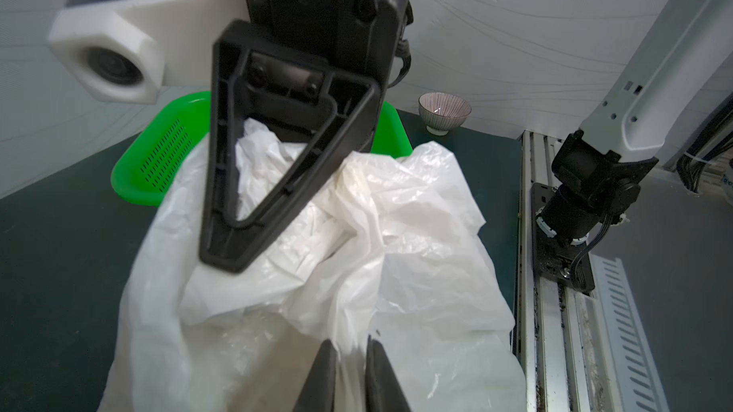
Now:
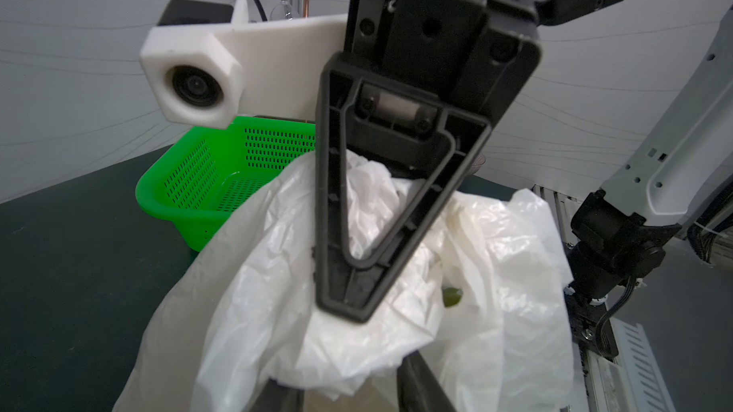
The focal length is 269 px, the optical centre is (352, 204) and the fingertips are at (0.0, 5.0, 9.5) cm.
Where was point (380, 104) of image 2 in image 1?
[275, 71]
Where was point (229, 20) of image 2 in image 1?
out of view
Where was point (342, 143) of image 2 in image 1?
[230, 114]
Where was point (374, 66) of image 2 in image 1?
[267, 32]
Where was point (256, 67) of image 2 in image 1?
[170, 40]
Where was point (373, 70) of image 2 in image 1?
[263, 38]
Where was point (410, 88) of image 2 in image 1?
[298, 54]
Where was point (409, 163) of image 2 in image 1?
[310, 127]
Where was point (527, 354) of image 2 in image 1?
[435, 288]
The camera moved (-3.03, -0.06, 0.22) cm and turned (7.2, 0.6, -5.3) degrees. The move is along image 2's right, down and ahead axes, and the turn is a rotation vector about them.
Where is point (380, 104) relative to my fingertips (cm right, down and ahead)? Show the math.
Match in image 1: (275, 71)
Lens distortion: small
Corrected for the turn = (275, 71) rotated by (-7.2, -0.6, 5.3) degrees = (287, 104)
Shift in x = 287 - 380 = -93 px
Pixels from centre = 287 - 352 = -65 px
Depth = (focal length * move right - pixels from centre * move ahead) / shift = (269 * (-3.03) - (-65) * 0.22) / (-93) = (-815.07 - (-14.3)) / (-93) = -800.77 / (-93) = 8.6 cm
Right of the camera: about 0.9 cm
Down from the camera: about -3.0 cm
From the fingertips = (right, down, depth) - fingertips = (0.9, -3.0, 8.6) - (0.0, 5.0, 9.5) = (0.9, -8.0, -0.9) cm
Would closing now pinch that exact spot? no
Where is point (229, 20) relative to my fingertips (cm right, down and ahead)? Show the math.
Match in image 1: out of view, so can't triangulate
Estimated depth: about 10.7 cm
Right of the camera: about -4.9 cm
Down from the camera: about -6.8 cm
From the fingertips = (right, down, depth) - fingertips = (-4.9, -6.8, 10.7) - (0.0, 5.0, 9.5) = (-4.9, -11.8, 1.2) cm
Would closing now pinch that exact spot? no
